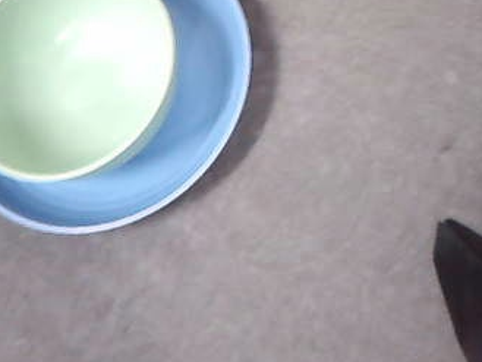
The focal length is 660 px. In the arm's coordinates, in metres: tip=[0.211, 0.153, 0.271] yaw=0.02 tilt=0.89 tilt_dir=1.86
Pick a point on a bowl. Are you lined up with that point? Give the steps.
Bowl: pixel (60, 87)
Going straight down, the gripper lands at: (345, 359)
Gap right in the image: about -0.164 m
Gap up in the image: about 0.163 m
Image right, in the arm's axes = (cos(yaw), sin(yaw)) = (cos(0.02), sin(0.02)) = (1.000, 0.020)
Image up, in the arm's axes = (-sin(yaw), cos(yaw)) = (-0.020, 1.000)
Move = gap right * image right + gap up * image up = -0.164 * (1.000, 0.020) + 0.163 * (-0.020, 1.000) = (-0.167, 0.160) m
New position = tip + move = (0.211, 0.153) + (-0.167, 0.160) = (0.044, 0.313) m
Length of the move = sqrt((-0.167)^2 + 0.160^2) = 0.231 m
Lined up (within 0.02 m)? 0.231 >= 0.02, so no
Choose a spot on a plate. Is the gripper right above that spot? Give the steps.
Plate: pixel (122, 195)
Going straight down, the gripper lands at: (345, 359)
Gap right in the image: about -0.121 m
Gap up in the image: about 0.090 m
Image right, in the arm's axes = (cos(yaw), sin(yaw)) = (cos(0.02), sin(0.02)) = (1.000, 0.020)
Image up, in the arm's axes = (-sin(yaw), cos(yaw)) = (-0.020, 1.000)
Move = gap right * image right + gap up * image up = -0.121 * (1.000, 0.020) + 0.090 * (-0.020, 1.000) = (-0.123, 0.088) m
New position = tip + move = (0.211, 0.153) + (-0.123, 0.088) = (0.088, 0.241) m
Length of the move = sqrt((-0.123)^2 + 0.088^2) = 0.151 m
Lined up (within 0.02 m)? 0.151 >= 0.02, so no
